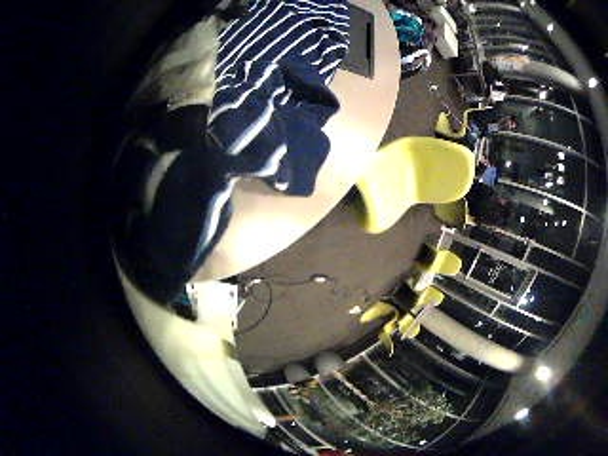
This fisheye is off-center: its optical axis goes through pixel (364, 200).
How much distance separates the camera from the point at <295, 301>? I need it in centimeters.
112.4 centimeters

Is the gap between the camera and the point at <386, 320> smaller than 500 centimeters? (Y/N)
Y

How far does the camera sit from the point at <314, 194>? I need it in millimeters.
246 millimeters

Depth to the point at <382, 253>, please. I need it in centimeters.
177.9 centimeters

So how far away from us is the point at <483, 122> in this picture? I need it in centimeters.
137.0 centimeters

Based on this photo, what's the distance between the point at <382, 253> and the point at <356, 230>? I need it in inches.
25.4 inches

